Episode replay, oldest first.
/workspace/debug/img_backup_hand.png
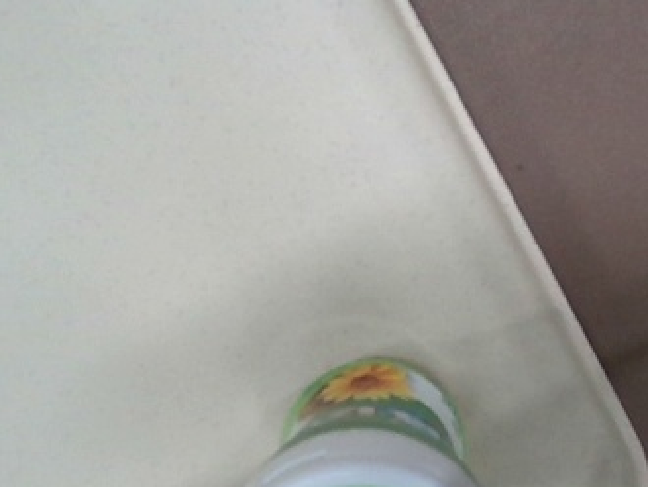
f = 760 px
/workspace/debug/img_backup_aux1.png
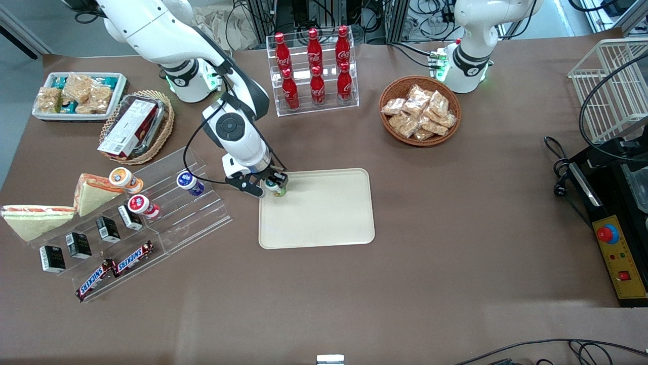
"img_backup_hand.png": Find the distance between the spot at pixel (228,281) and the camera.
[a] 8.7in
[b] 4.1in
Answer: a
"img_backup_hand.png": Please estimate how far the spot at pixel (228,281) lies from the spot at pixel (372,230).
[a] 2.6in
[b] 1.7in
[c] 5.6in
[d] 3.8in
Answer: b
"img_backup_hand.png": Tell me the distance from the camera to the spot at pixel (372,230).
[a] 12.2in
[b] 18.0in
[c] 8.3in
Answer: c
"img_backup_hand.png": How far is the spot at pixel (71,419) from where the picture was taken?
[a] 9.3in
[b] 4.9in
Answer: a
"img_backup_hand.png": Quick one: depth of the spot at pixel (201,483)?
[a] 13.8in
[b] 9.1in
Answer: b
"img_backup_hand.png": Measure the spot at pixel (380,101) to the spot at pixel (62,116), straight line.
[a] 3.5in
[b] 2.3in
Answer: a
